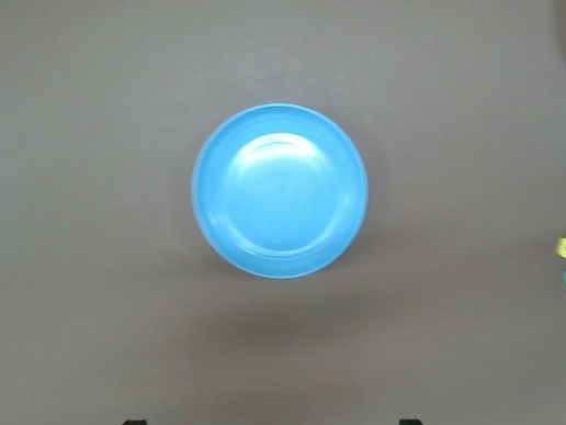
The round medium-blue plate — depth? Report lengths in inches. Leave out the unit. 20
For a 10 inches opening, is the round medium-blue plate narrow enough? Return a boolean. true
